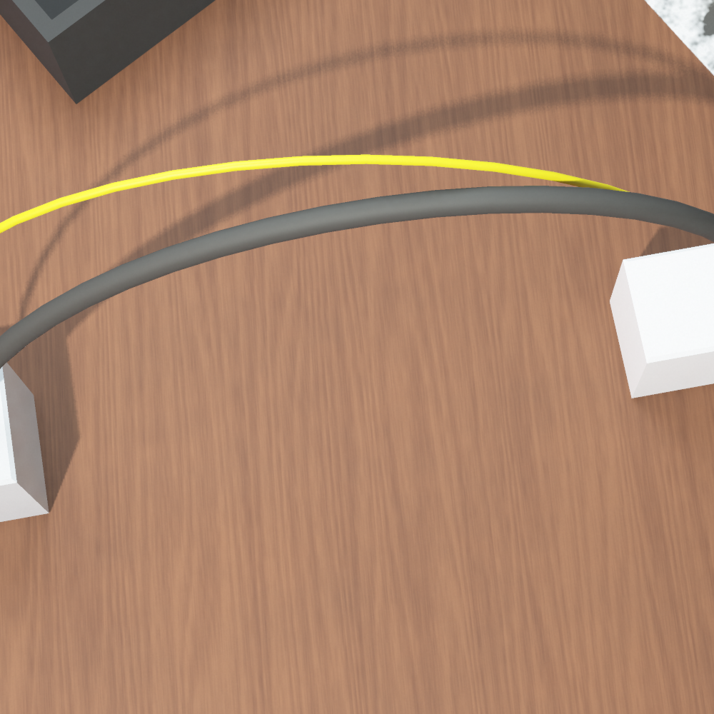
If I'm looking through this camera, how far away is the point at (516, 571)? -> ~88.7 cm
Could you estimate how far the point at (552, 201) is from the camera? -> ~69.7 cm
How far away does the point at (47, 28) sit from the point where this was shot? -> ~89.5 cm
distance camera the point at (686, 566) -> ~88.5 cm
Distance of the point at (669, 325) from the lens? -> ~84.8 cm
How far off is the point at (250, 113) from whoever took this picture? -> ~96.1 cm
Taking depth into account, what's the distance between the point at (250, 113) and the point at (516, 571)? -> ~28.3 cm
